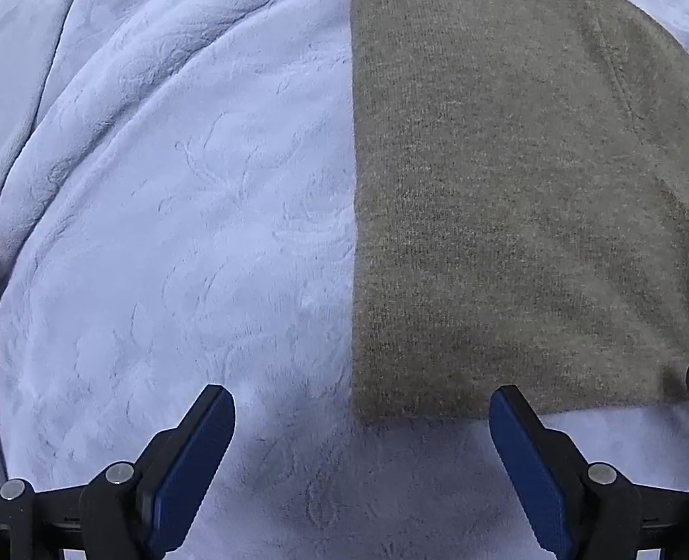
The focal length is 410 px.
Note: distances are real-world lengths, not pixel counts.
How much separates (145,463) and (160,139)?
0.611ft

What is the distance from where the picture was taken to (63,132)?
0.667ft

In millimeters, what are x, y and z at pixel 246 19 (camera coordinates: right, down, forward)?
(-65, -167, 218)

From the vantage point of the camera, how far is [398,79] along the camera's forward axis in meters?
0.176

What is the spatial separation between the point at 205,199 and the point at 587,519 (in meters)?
0.201

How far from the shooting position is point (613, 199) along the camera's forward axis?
16.6cm

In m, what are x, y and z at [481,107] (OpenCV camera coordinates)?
(0.063, -0.080, 0.170)

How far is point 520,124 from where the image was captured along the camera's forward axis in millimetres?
170

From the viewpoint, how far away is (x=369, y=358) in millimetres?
158

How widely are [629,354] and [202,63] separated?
0.945ft

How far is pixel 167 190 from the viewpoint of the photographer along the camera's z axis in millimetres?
198

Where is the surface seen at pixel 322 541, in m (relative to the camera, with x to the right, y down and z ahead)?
(-0.012, 0.129, 0.172)

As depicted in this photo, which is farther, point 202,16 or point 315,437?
point 202,16

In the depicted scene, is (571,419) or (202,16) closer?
(571,419)

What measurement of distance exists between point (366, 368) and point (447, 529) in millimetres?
97

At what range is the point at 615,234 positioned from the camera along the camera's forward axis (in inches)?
6.48

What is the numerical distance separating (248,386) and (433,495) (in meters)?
0.103

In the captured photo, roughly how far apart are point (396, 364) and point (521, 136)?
0.119 meters

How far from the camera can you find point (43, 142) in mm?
205

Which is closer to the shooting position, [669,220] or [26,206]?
[669,220]

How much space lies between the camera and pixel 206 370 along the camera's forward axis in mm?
186
